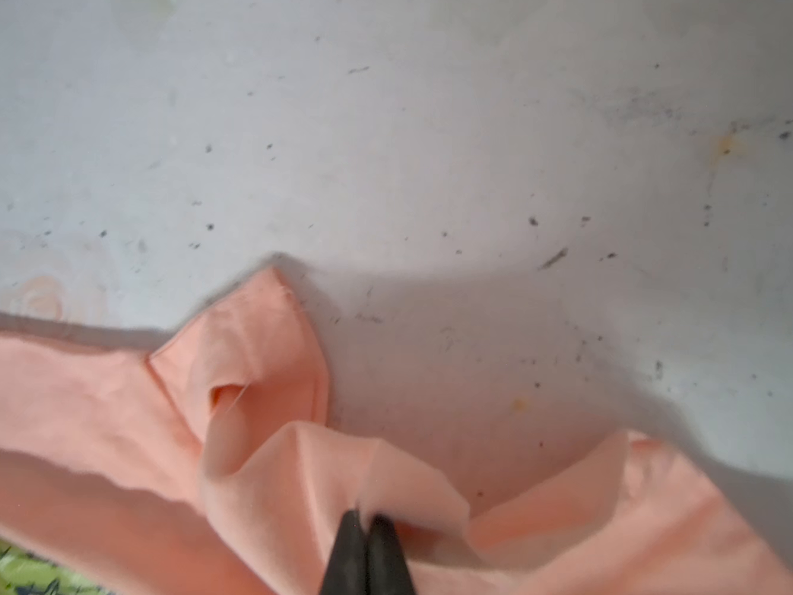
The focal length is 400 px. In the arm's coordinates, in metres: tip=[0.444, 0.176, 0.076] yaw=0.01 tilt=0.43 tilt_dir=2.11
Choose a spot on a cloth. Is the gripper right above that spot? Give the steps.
Cloth: at (46, 489)
Going straight down, the gripper lands at: (398, 424)
Error right in the picture ≈ -0.162 m
Error up in the picture ≈ -0.038 m
Picture right, in the arm's axes = (cos(yaw), sin(yaw)) = (cos(0.01), sin(0.01)) = (1.000, 0.010)
Picture up, in the arm's axes = (-sin(yaw), cos(yaw)) = (-0.010, 1.000)
Move = error right × picture right + error up × picture up = -0.162 × (1.000, 0.010) + (-0.038) × (-0.010, 1.000) = (-0.162, -0.040) m
New position = tip + move = (0.444, 0.176) + (-0.162, -0.040) = (0.282, 0.136) m
Distance to move = √((-0.162)² + (-0.040)²) = 0.167 m
Lined up (within 0.02 m)? 0.167 ≥ 0.02, so no
